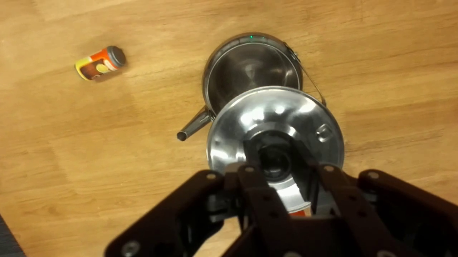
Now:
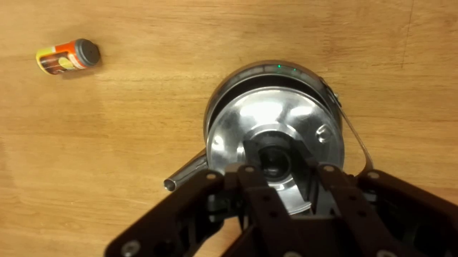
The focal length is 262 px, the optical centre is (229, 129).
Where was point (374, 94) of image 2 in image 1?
[345, 45]
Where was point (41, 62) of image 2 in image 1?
[81, 71]
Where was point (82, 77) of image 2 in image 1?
[112, 78]
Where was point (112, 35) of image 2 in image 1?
[132, 38]
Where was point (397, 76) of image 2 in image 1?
[359, 28]
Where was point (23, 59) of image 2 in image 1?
[58, 73]
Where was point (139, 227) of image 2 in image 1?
on the gripper
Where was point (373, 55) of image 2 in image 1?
[340, 16]
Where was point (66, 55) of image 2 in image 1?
[102, 62]
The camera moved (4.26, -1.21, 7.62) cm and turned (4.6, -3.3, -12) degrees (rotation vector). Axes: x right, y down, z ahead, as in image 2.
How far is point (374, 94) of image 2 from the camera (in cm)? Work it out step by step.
In image 1: (345, 45)
Lens distortion: small
Corrected for the turn = (345, 45) rotated by (-4.6, 3.3, 12) degrees = (374, 93)
Shift in y = 93 − 94 = -1 px, too small to triangulate
Estimated depth ≈ 24.8 cm
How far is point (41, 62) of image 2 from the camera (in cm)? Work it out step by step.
In image 1: (81, 71)
Lens distortion: small
Corrected for the turn = (81, 71) rotated by (-4.6, 3.3, 12) degrees = (115, 67)
Shift in x = 115 − 41 = 74 px
Pixels from centre = 115 − 229 = -114 px
Depth = (focal length × move right − pixels from centre × move ahead) / shift = (262 × 4.26 − (-114) × 7.62) / 74 = (1116.12 − (-868.68)) / 74 = 1984.8 / 74 = 26.8 cm
